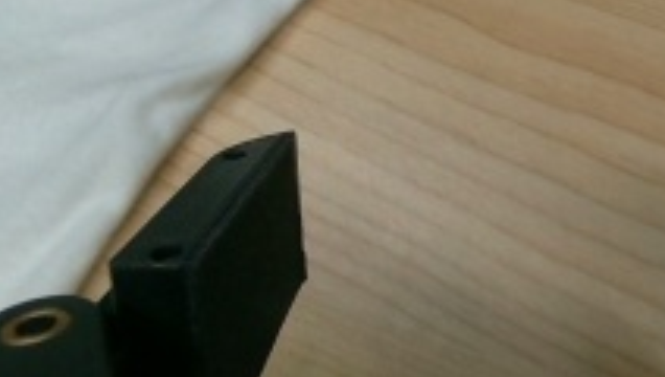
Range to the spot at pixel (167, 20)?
16.6 cm
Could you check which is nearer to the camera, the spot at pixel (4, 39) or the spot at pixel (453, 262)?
the spot at pixel (453, 262)
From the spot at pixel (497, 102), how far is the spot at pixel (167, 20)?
8.0 cm
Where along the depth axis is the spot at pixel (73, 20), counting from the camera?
17.0 cm
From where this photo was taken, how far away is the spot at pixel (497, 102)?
14.3 cm
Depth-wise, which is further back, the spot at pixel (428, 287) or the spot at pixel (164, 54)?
the spot at pixel (164, 54)
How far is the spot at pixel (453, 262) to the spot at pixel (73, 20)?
10.7 cm
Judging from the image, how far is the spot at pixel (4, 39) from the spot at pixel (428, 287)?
11.5 cm
